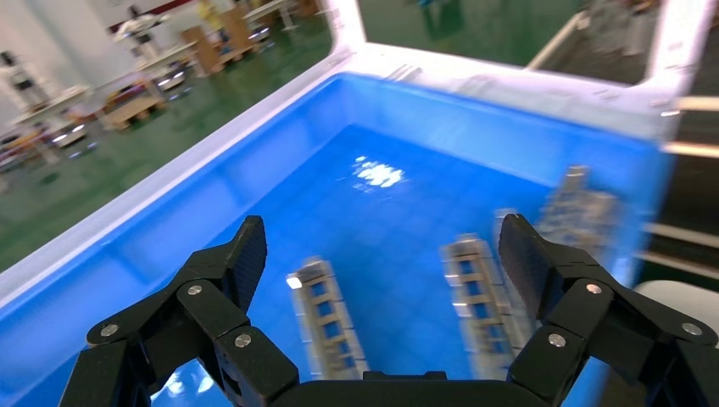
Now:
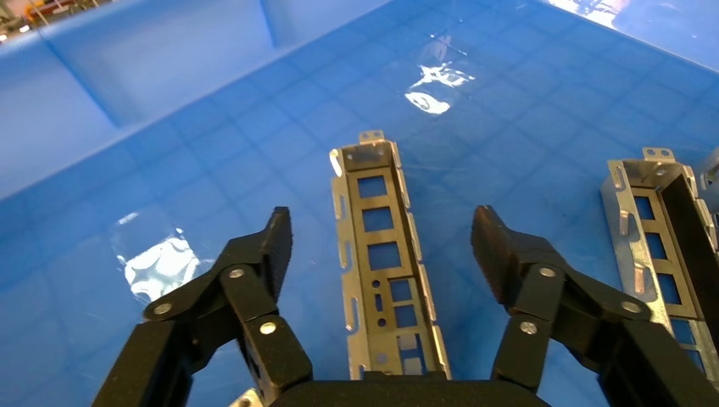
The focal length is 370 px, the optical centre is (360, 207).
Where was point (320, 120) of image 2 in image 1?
[278, 255]
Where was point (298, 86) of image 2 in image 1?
hidden
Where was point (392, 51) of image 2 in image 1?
[318, 195]
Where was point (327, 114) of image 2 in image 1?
[282, 249]
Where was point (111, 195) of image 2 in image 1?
hidden
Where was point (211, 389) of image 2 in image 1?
out of view
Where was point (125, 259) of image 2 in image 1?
hidden
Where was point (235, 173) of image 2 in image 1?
hidden
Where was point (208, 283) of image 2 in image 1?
on the gripper
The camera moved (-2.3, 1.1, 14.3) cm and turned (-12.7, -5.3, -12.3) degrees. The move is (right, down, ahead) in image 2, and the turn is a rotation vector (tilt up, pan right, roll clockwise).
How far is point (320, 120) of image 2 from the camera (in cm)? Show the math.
Match in image 1: (278, 255)
Lens distortion: small
Without the rotation = (278, 255) rotated by (12.7, 5.3, 12.3) degrees = (314, 158)
Parallax in y = 158 - 120 = 38 px
Pixels from centre = 158 - 207 = -49 px
Depth = (focal length * move down - pixels from centre * move ahead) / parallax = (370 * 1.1 - (-49) * 14.3) / 38 = (407 - (-700.7)) / 38 = 1107.7 / 38 = 29.2 cm
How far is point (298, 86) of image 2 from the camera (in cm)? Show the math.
Match in image 1: hidden, so can't triangulate
Depth by eye: about 31.5 cm
